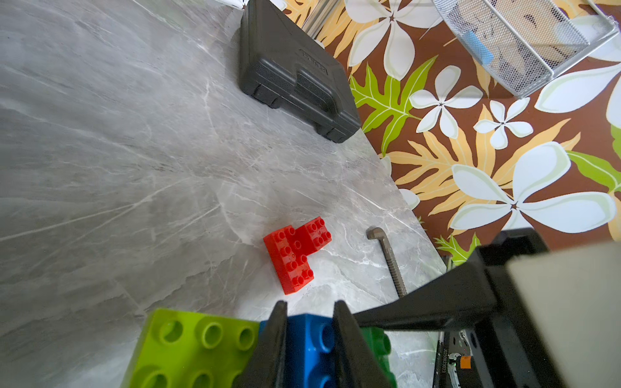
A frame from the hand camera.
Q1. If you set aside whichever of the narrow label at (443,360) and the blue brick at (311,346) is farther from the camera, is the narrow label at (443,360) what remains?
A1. No

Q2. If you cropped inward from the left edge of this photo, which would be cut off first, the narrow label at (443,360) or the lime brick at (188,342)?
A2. The lime brick

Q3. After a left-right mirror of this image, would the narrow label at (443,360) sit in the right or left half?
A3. Left

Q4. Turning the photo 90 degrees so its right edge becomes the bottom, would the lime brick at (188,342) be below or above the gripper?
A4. Above

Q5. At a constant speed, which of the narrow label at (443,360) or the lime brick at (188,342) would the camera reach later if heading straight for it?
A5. The narrow label

